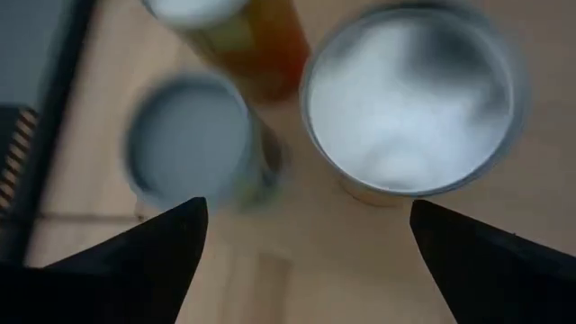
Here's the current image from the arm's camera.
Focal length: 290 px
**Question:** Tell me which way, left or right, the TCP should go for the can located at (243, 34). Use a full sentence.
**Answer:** The lateral correction needed for the can located at (243, 34) is to the left.

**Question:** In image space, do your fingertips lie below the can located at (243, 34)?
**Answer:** Yes.

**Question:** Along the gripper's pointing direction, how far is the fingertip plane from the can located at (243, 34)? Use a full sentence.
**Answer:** The fingertips would come level with the can located at (243, 34) after a forward move of 2.6 inches.

